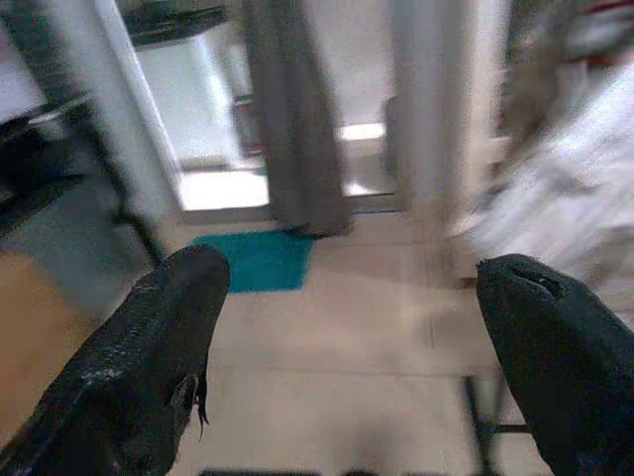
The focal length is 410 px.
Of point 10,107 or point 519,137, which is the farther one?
point 10,107

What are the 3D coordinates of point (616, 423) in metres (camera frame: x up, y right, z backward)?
(-0.028, 0.045, -0.062)

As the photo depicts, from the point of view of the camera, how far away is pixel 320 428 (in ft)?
2.966

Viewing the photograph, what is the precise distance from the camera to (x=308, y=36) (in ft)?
3.382

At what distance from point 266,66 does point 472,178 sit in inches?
23.65

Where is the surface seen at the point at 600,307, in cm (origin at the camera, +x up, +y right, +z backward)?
(-1.2, 4.9, -7.1)

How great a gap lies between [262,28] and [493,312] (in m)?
1.089

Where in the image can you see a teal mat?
(259, 259)

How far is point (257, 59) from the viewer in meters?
1.057

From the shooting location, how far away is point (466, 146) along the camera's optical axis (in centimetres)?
93.7

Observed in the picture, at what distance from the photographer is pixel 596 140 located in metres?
0.338

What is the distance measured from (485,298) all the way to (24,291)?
1039 mm

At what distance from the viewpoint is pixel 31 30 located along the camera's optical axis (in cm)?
92.0

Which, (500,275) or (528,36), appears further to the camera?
(528,36)

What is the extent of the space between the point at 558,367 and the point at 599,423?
10mm

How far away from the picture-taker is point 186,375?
71mm

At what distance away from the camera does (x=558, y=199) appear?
0.356m

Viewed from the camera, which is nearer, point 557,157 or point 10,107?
point 557,157
